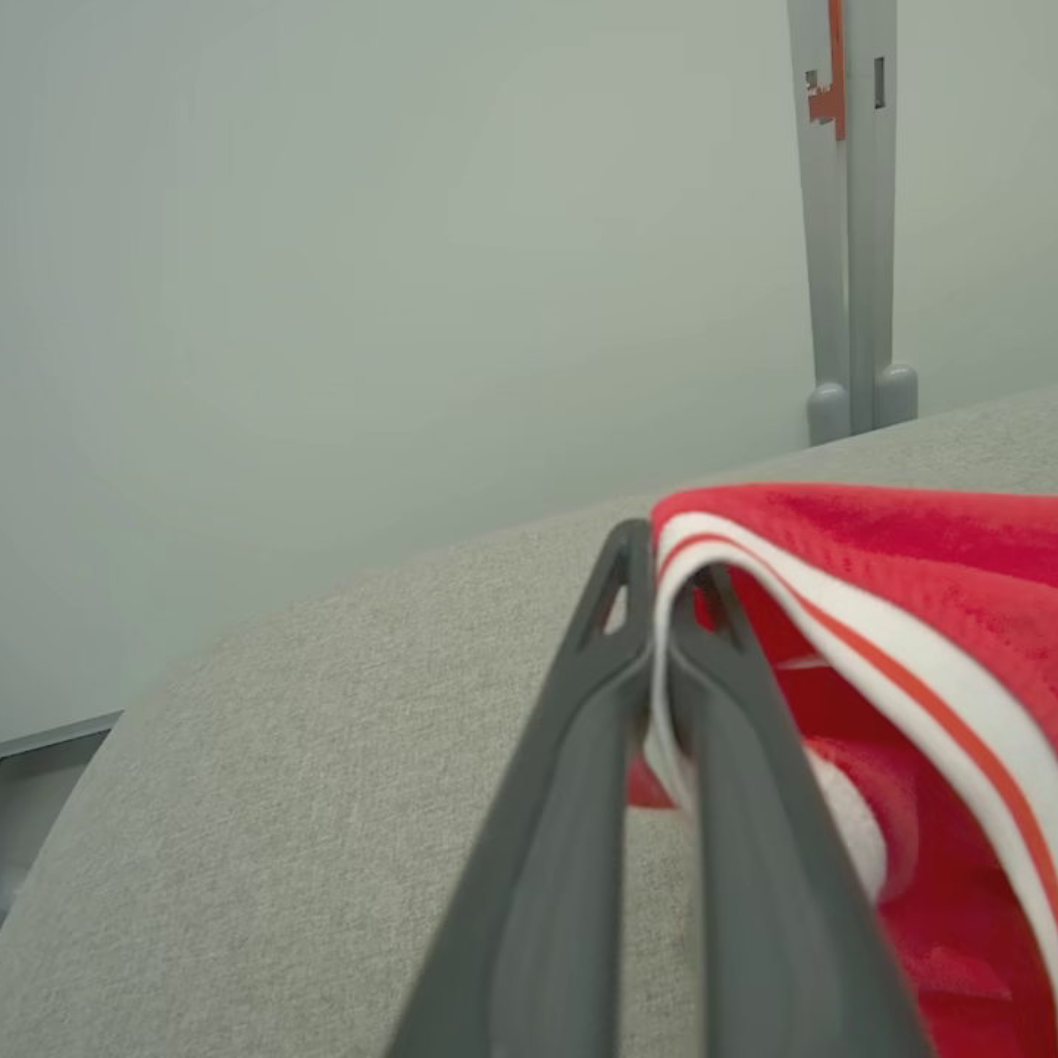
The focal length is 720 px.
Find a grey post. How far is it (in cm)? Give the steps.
Location: (851, 221)
Edges: (804, 222), (895, 218)
Apparent size = √((895 - 804)² + (222 - 218)²) = 91 px
Real size ≈ 7.9 cm
Depth = focal length × real size / apparent size = 720 × 7.9 / 91 = 62.5 cm
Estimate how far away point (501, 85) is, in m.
0.49
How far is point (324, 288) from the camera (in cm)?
54.9
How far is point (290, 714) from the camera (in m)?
0.30
